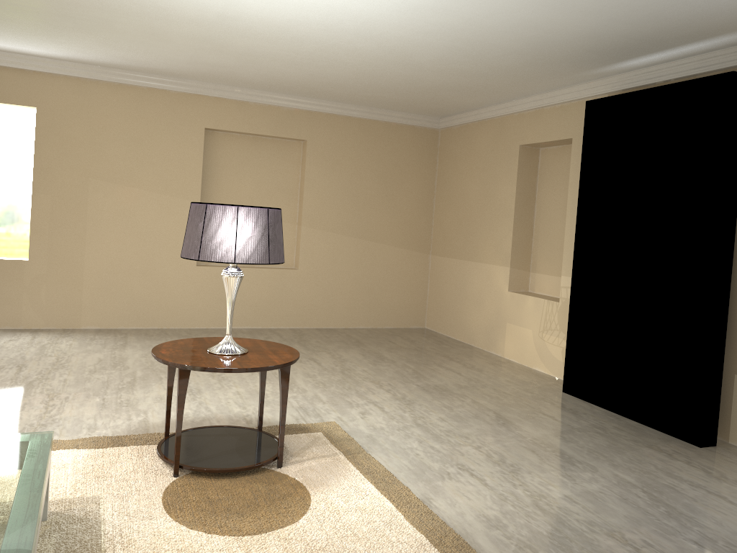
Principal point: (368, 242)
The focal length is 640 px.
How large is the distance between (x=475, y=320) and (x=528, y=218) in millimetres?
1160

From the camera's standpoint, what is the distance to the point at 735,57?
3808 mm

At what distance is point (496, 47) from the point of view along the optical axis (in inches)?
166

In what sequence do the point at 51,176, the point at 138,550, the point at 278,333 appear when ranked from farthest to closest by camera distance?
the point at 278,333
the point at 51,176
the point at 138,550

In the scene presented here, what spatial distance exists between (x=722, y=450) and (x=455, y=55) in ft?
9.80

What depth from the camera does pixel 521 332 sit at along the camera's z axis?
5.62 meters

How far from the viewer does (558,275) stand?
18.3 ft

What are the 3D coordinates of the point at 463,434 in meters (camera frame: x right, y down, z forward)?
(0.53, 1.08, 3.59)

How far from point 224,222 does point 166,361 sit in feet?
2.11

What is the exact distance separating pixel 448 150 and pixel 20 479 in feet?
17.1

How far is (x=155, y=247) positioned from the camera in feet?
19.7

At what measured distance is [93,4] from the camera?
12.9 ft

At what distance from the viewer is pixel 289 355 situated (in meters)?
2.98

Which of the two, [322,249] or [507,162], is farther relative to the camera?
[322,249]

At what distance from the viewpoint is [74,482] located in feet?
8.50

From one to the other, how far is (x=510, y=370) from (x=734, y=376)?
186cm

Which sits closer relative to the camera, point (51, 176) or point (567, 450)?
point (567, 450)

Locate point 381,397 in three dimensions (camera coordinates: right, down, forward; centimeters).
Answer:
(9, 103, 422)

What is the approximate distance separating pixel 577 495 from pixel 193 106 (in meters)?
4.79

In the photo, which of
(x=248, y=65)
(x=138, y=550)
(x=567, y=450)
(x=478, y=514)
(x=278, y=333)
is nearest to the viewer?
(x=138, y=550)

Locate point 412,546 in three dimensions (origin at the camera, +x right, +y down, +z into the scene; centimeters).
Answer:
(16, 108, 228)

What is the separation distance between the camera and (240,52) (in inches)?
190

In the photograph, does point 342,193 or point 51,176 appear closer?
point 51,176
